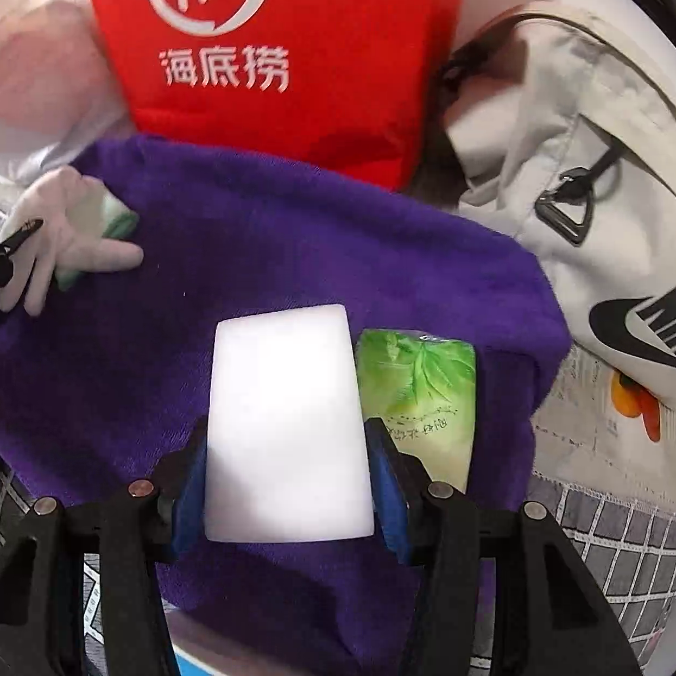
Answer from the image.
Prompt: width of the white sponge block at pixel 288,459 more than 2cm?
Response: yes

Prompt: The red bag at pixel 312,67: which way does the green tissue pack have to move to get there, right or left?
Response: left

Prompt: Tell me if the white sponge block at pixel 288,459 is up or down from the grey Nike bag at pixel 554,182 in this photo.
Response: down

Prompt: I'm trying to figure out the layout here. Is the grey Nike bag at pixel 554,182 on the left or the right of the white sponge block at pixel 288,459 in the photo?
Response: right

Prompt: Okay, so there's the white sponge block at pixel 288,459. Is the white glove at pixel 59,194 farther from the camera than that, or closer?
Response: farther

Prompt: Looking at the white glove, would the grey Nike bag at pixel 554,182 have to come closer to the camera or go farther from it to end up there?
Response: farther

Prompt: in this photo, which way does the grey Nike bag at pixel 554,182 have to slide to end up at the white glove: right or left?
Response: left

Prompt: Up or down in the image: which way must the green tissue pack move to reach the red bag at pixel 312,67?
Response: up

